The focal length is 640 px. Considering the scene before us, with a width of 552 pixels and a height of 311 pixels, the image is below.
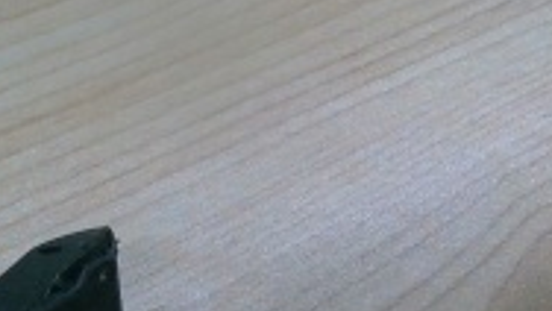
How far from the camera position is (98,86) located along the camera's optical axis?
0.441 feet

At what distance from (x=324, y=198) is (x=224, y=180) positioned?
0.02 metres

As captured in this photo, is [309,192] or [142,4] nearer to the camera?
[309,192]

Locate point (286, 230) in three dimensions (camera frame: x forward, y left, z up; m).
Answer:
(0.114, -0.002, -0.014)

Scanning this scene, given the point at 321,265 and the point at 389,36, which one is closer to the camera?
the point at 321,265

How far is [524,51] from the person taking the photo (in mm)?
137

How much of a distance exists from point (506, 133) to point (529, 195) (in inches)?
0.57

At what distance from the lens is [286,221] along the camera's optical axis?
0.12 m

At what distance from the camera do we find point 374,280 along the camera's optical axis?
0.11 metres

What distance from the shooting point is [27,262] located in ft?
0.26

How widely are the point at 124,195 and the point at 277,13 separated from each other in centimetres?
5.4

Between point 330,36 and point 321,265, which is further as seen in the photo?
point 330,36

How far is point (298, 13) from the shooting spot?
14.5 cm

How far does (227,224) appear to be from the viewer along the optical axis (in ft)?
0.38

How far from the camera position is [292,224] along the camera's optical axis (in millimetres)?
115

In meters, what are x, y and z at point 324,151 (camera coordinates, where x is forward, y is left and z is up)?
(0.124, -0.010, 0.001)

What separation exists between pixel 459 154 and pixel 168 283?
0.06m

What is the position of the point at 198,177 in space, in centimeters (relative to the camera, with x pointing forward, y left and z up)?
(12.1, 1.5, -0.4)

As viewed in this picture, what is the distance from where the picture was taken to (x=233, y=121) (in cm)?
12.8

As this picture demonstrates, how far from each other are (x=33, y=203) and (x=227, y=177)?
0.04 m
